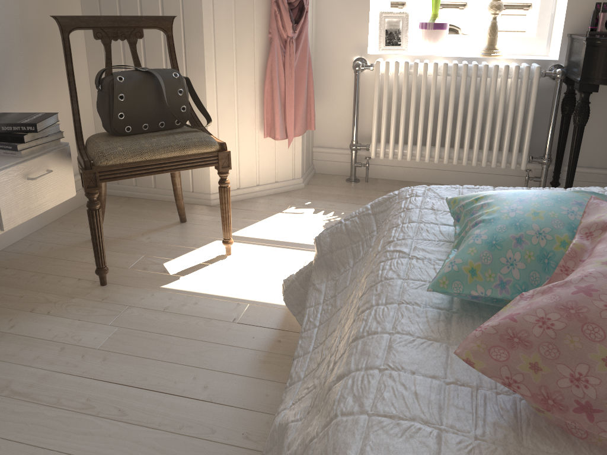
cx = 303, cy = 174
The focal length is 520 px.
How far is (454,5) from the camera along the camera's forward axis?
9.43 feet

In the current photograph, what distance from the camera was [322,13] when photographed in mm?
2809

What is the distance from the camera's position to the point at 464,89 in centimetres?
259

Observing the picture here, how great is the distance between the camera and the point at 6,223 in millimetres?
1666

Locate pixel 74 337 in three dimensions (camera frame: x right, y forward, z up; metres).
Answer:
(-0.67, 1.53, -0.48)

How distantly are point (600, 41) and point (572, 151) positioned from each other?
1.64ft

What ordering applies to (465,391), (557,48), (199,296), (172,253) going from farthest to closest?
(557,48), (172,253), (199,296), (465,391)

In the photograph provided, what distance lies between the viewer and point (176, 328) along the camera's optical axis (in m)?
1.59

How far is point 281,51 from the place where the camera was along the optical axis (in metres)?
2.50

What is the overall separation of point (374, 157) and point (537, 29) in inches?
43.5

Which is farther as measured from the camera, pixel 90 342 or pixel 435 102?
pixel 435 102

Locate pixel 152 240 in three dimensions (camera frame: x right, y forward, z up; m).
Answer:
(-0.63, 2.17, -0.27)

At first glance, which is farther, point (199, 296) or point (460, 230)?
point (199, 296)

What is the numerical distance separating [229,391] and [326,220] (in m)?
1.16

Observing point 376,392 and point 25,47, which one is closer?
point 376,392

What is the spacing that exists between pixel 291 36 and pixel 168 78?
0.78m

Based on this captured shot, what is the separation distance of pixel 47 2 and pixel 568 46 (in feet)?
7.88

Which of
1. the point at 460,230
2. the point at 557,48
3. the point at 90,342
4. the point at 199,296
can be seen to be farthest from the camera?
the point at 557,48

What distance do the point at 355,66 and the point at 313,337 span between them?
6.11 feet

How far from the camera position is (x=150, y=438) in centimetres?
118

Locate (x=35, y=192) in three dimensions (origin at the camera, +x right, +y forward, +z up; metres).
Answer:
(-0.91, 1.78, -0.06)

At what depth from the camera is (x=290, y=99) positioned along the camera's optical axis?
257 centimetres

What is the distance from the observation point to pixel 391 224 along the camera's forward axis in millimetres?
1152
